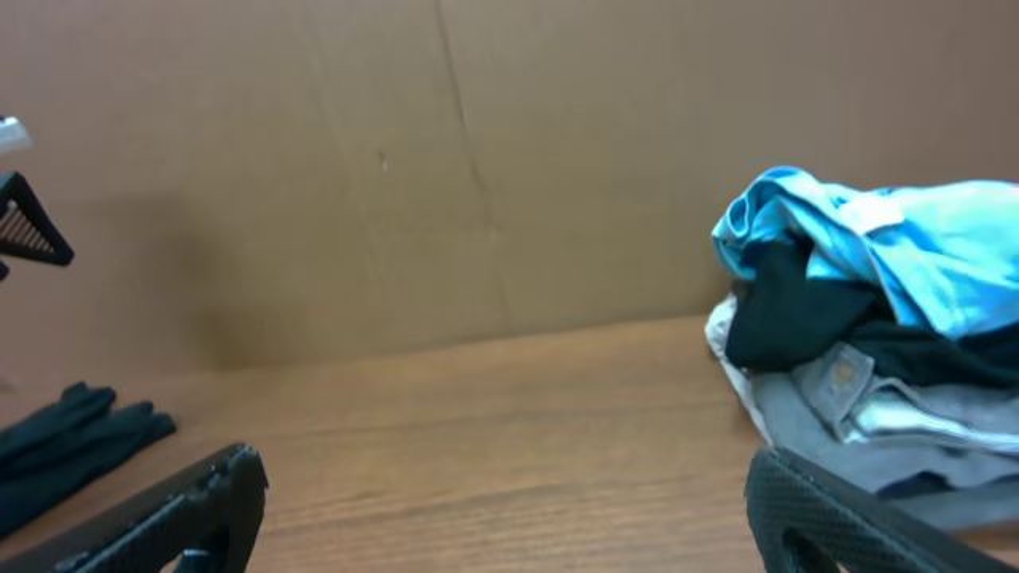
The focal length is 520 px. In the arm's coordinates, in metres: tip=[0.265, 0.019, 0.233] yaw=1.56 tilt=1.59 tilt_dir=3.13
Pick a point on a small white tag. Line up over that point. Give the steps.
Small white tag: at (868, 214)
Where the gripper would land: below the image
Error right in the image ≈ 0.241 m
Error up in the image ≈ 0.278 m
Image right, in the arm's axes = (cos(yaw), sin(yaw)) = (cos(1.56), sin(1.56)) = (0.011, 1.000)
Image up, in the arm's axes = (-sin(yaw), cos(yaw)) = (-1.000, 0.011)
Move = error right * image right + error up * image up = 0.241 * (0.011, 1.000) + 0.278 * (-1.000, 0.011) = (-0.275, 0.244) m
New position = tip + move = (0.265, 0.019) + (-0.275, 0.244) = (-0.010, 0.263) m
Length of the move = sqrt((-0.275)^2 + 0.244^2) = 0.368 m
Already lined up (within 0.02 m)? 0.368 >= 0.02, so no
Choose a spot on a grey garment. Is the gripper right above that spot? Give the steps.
Grey garment: at (960, 416)
Where the gripper would land: below the image
Error right in the image ≈ 0.253 m
Error up in the image ≈ 0.193 m
Image right, in the arm's axes = (cos(yaw), sin(yaw)) = (cos(1.56), sin(1.56)) = (0.011, 1.000)
Image up, in the arm's axes = (-sin(yaw), cos(yaw)) = (-1.000, 0.011)
Move = error right * image right + error up * image up = 0.253 * (0.011, 1.000) + 0.193 * (-1.000, 0.011) = (-0.190, 0.255) m
New position = tip + move = (0.265, 0.019) + (-0.190, 0.255) = (0.075, 0.274) m
Length of the move = sqrt((-0.190)^2 + 0.255^2) = 0.318 m
Lined up (within 0.02 m)? 0.318 >= 0.02, so no
